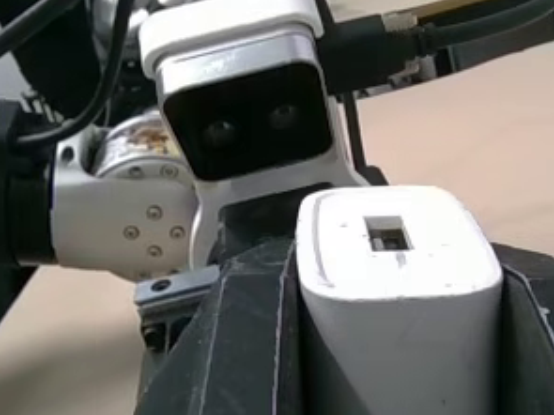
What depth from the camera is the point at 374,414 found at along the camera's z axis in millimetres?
78

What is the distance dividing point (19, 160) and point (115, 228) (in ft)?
0.143

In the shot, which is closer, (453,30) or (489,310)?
(489,310)

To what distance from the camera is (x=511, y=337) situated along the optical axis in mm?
75

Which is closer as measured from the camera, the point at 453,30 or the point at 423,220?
the point at 423,220

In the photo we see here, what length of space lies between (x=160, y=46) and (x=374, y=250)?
0.395ft

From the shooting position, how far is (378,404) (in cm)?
7.8

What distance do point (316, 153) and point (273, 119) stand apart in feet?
0.068

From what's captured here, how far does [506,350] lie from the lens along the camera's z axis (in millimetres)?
77

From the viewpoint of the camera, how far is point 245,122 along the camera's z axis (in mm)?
198

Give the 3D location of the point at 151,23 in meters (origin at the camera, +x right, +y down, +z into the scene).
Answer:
(-0.033, -0.048, 0.197)

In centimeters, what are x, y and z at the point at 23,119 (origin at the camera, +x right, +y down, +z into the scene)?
(-10.1, -3.5, 30.2)

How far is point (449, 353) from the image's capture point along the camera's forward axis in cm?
7.6

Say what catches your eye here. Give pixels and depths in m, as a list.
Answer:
- white charger (399, 340): 0.075 m

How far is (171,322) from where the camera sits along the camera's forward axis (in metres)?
0.207

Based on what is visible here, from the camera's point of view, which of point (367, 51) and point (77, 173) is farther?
point (77, 173)

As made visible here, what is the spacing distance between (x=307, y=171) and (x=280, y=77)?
4.0cm

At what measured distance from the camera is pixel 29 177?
0.947ft
